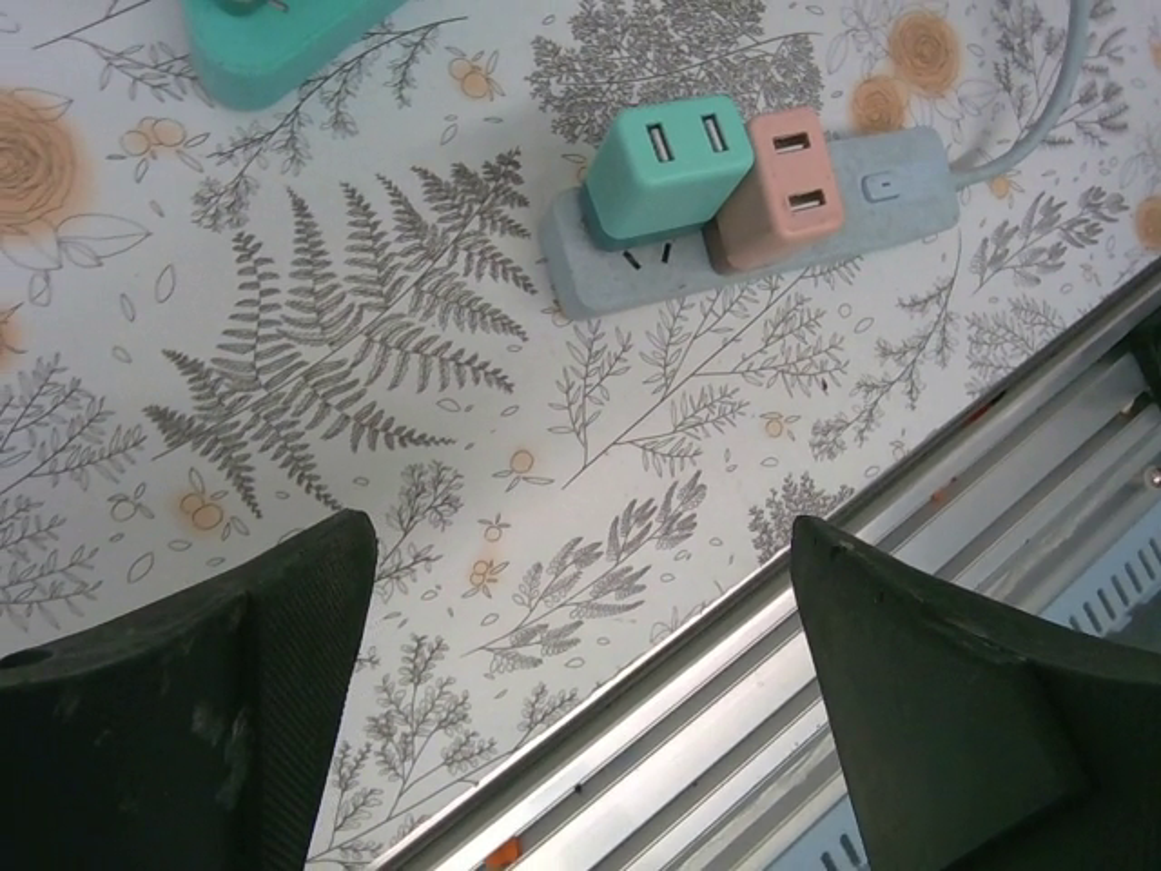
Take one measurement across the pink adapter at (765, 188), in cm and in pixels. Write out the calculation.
Actual span ≈ 4.1 cm
Opposite edges: (749, 125), (783, 259)
Span in the image = sqrt((783 - 749)^2 + (259 - 125)^2) = 138 px
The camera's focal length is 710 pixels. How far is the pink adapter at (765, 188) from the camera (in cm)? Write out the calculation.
Distance = focal length * actual span / span in the image = 710 * 4.1 / 138 = 21.1 cm
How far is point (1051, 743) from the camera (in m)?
0.065
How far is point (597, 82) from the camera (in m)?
0.276
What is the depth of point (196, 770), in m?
0.082
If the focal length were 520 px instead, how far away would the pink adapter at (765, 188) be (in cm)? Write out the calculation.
Distance = focal length * actual span / span in the image = 520 * 4.1 / 138 = 15.4 cm
